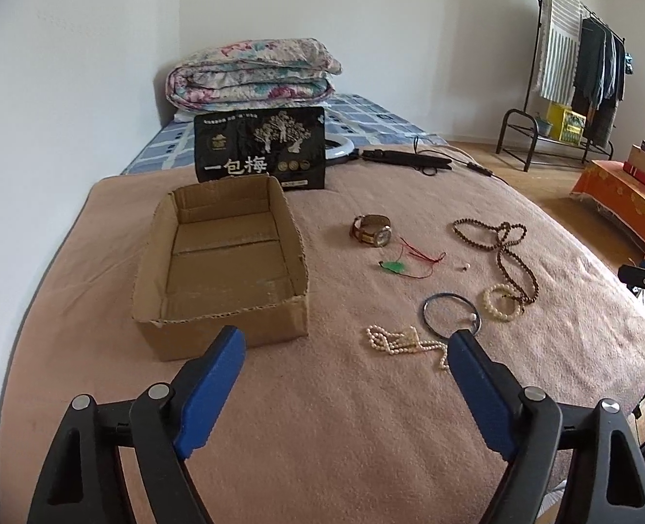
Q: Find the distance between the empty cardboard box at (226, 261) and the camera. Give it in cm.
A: 37.4 cm.
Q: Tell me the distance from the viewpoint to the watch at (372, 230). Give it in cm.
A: 43.7 cm.
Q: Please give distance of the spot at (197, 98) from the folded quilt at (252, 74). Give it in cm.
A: 24.8 cm.
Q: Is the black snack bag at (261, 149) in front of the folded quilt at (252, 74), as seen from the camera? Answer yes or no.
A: Yes.
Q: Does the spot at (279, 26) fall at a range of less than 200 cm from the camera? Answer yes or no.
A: Yes.
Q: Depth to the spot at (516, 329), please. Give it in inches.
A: 11.5 in.
